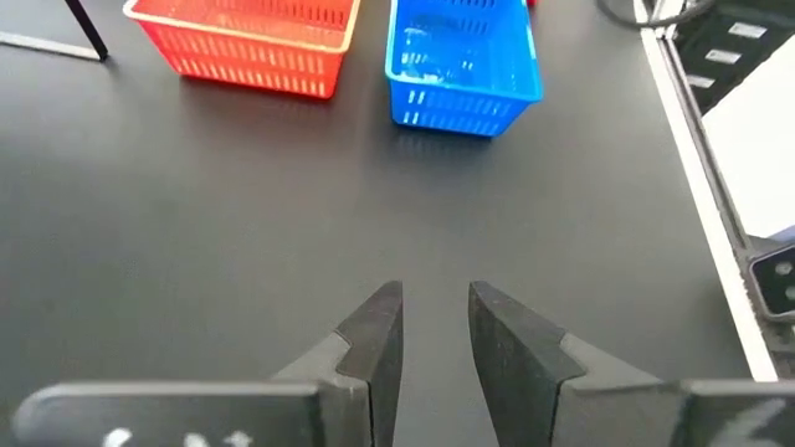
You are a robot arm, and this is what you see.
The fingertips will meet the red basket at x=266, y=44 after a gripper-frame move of 10.6 cm left, 8.1 cm up and 21.1 cm forward.
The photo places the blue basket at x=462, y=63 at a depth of 38.0 cm.
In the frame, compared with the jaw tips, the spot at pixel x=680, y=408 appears lower.
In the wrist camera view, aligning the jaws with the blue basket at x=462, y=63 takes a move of 4.7 cm right and 7.1 cm up.
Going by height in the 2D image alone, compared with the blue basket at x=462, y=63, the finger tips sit lower.
